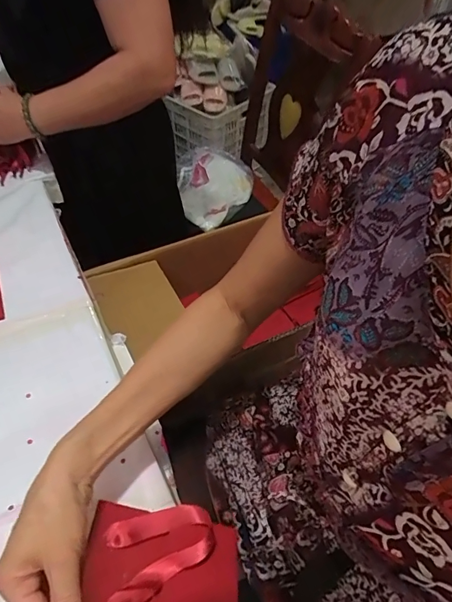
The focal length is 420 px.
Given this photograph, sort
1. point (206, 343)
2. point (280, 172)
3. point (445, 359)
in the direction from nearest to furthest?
point (445, 359) < point (206, 343) < point (280, 172)

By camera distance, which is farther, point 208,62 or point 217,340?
point 208,62

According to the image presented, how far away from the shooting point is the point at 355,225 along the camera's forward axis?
258 mm

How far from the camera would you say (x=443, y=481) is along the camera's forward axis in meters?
0.21

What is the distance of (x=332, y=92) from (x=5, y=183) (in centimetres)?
83.3

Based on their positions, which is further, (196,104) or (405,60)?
(196,104)

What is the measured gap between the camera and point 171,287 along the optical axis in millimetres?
949

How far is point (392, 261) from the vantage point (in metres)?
0.24

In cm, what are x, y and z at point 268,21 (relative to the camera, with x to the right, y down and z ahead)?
(11.6, -76.0, 113.5)

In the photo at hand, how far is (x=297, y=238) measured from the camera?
33.6 centimetres

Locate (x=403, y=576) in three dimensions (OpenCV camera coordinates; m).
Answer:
(0.114, 0.177, 0.269)

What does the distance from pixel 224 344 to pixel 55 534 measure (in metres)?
0.21

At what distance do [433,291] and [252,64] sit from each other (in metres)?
1.79

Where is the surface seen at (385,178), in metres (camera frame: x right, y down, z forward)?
(0.093, -0.071, 0.243)

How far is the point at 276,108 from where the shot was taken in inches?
51.45

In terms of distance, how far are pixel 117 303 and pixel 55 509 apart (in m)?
0.62

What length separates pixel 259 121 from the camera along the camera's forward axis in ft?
4.38

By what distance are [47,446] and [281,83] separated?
3.706 feet

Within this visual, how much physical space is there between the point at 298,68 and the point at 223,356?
3.404 ft

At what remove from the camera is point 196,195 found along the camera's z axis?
122.0 centimetres

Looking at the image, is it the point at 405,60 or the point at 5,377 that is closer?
the point at 405,60

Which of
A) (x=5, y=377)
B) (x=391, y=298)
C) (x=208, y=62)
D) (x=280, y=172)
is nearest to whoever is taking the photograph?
(x=391, y=298)

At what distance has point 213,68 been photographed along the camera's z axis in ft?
5.63
